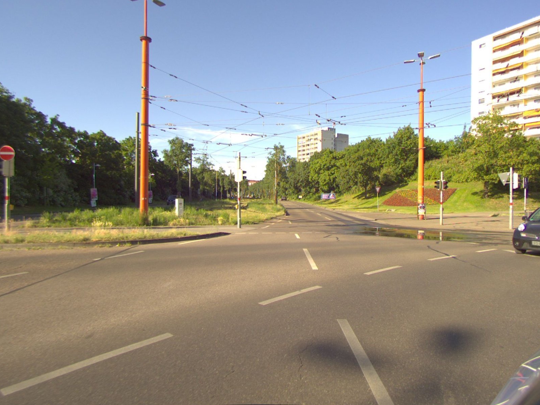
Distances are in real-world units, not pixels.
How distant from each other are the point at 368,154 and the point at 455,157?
13675mm

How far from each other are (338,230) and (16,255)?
1283cm

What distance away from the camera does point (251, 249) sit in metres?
9.44

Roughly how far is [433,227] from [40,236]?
18.1 m

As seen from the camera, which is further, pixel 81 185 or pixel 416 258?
pixel 81 185

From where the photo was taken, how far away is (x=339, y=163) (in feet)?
228

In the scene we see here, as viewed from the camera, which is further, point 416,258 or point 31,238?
point 31,238

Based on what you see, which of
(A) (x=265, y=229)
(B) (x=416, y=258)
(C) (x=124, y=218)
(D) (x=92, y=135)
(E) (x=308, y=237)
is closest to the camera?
(B) (x=416, y=258)

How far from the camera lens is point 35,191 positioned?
4159cm

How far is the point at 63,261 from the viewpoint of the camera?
729cm

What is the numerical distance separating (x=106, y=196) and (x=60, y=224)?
1660 inches

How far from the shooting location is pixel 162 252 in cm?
859

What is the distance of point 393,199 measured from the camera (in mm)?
50979

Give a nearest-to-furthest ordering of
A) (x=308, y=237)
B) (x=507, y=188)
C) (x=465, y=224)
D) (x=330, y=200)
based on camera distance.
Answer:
(x=308, y=237) < (x=465, y=224) < (x=507, y=188) < (x=330, y=200)

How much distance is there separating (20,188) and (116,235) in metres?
37.4

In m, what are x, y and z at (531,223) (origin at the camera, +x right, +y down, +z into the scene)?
(7.62, 0.59, 9.92)

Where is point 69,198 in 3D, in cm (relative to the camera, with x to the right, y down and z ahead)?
(-2695, -49, 4447)

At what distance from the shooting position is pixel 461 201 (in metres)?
45.2

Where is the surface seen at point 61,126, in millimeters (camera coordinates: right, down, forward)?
(-28418, -9947, 44987)

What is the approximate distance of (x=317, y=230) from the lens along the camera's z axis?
54.6ft

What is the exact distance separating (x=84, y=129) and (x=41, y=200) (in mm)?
14808

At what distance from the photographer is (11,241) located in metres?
9.52

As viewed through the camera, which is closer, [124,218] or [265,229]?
[265,229]
